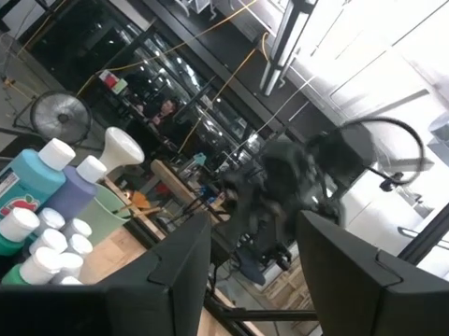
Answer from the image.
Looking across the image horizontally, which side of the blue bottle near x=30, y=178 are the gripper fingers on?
right
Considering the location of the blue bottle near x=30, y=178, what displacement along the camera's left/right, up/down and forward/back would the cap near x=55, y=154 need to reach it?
left: 1.7cm, then down: 2.4cm, then back: 1.4cm
